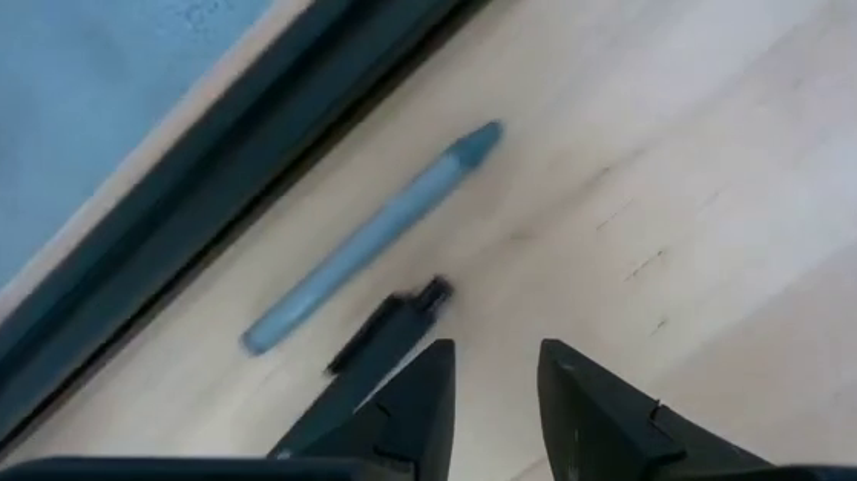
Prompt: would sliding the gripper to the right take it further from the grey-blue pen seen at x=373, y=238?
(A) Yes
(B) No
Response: A

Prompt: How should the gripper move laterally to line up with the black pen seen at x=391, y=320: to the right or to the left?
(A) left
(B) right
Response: A

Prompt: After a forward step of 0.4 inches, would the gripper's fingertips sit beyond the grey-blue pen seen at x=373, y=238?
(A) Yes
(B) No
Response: B

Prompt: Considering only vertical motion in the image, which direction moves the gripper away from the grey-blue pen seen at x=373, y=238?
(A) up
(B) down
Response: B

